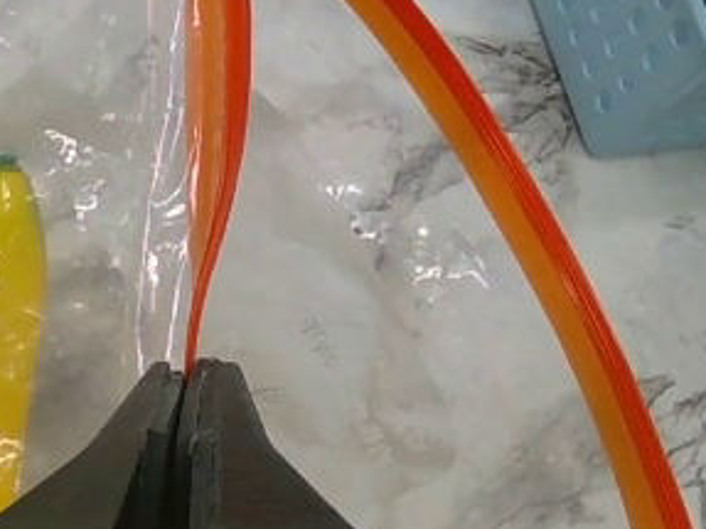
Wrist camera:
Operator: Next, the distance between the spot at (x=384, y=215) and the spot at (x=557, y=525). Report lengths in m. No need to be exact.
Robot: 0.12
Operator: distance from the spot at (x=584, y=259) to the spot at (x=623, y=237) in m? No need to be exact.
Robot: 0.02
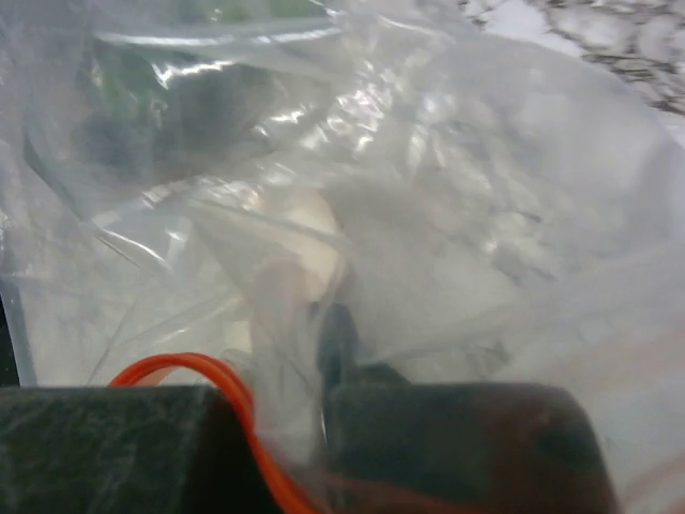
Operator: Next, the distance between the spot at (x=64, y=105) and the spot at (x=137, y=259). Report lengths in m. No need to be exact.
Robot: 0.20
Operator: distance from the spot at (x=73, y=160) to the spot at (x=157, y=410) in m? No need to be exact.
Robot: 0.38
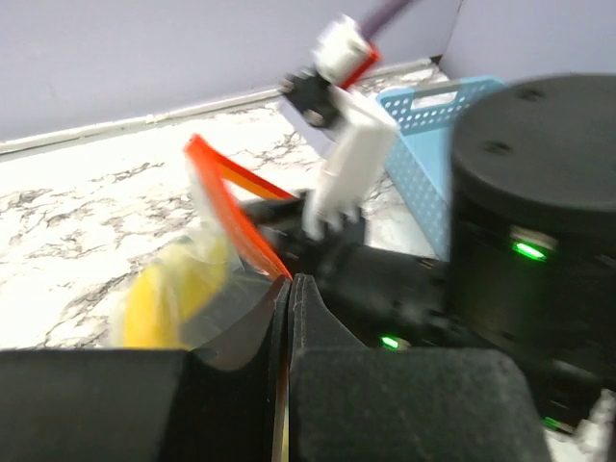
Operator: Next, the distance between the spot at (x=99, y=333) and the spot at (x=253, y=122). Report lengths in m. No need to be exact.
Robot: 0.36
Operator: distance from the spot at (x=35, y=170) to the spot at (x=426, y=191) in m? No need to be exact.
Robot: 0.51
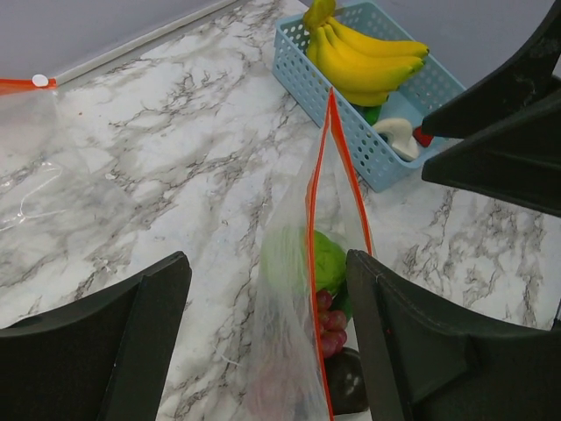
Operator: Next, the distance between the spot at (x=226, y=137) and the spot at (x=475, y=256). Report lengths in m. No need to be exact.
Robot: 0.39
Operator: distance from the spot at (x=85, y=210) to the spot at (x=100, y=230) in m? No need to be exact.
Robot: 0.03
